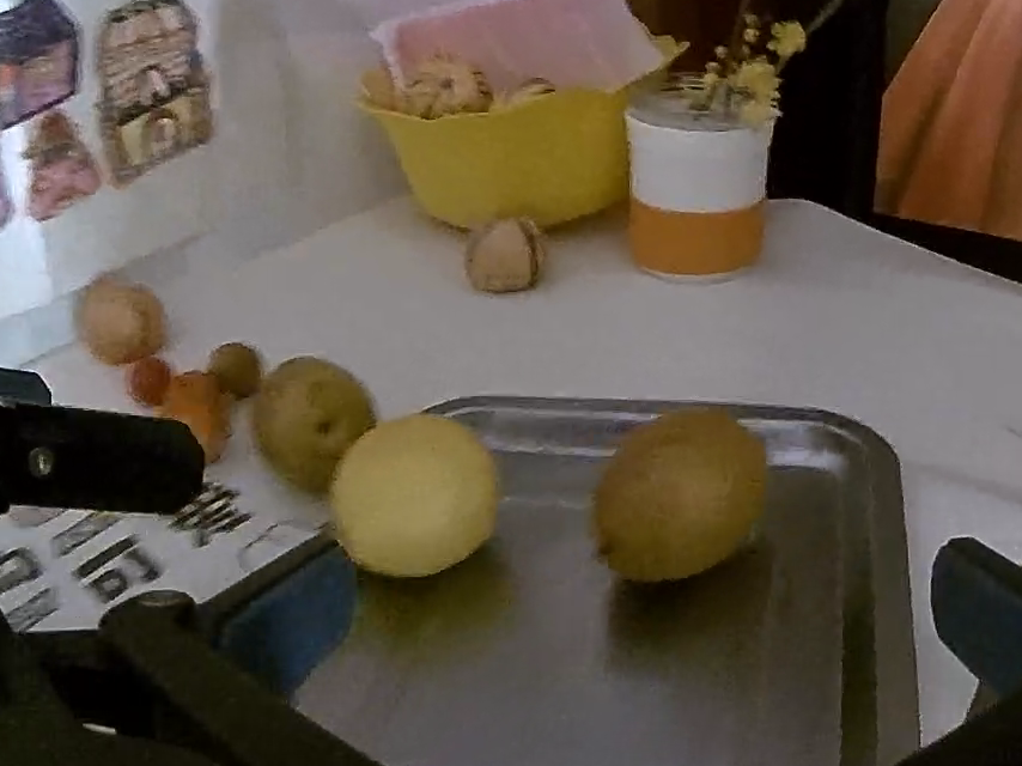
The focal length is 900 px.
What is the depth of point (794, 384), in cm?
41.7
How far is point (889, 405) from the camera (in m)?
0.401
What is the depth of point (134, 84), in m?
0.432
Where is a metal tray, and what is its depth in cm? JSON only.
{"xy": [522, 664], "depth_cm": 26.5}
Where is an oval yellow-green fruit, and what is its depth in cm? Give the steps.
Position in the image: (415, 491)
Edge pixels: (414, 415), (414, 577)
Apparent span = 577 - 415 = 162 px
Actual span ≈ 5.5 cm
Distance = focal length × actual span / apparent span = 900 × 5.5 / 162 = 30.6 cm
